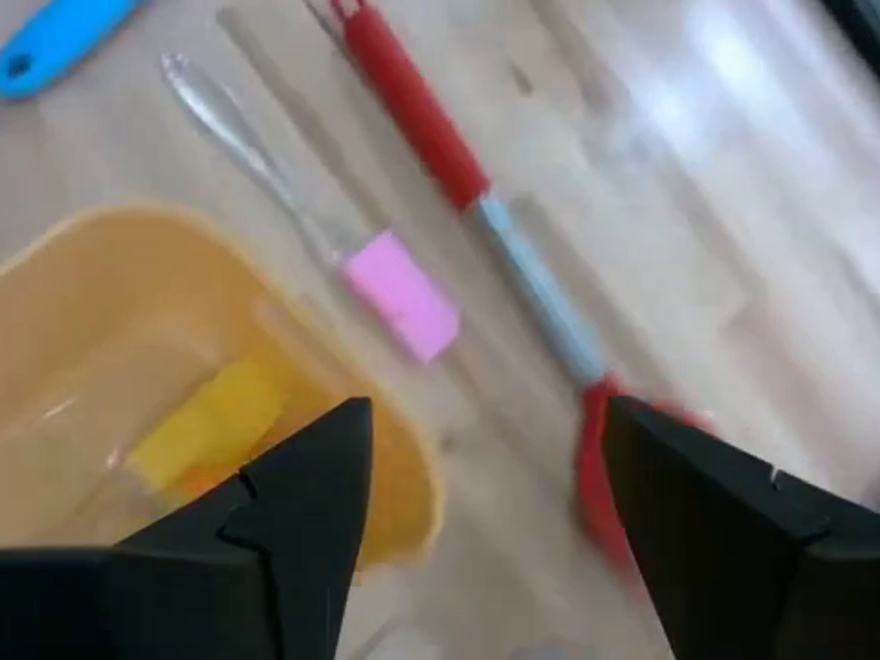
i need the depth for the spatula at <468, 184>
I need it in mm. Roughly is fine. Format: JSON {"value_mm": 304}
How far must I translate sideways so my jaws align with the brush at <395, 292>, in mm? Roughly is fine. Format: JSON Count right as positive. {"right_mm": -35}
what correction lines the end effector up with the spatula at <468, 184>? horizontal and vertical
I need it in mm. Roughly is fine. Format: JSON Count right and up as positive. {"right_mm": 0, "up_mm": 18}
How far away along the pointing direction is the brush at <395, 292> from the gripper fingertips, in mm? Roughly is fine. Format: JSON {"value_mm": 174}
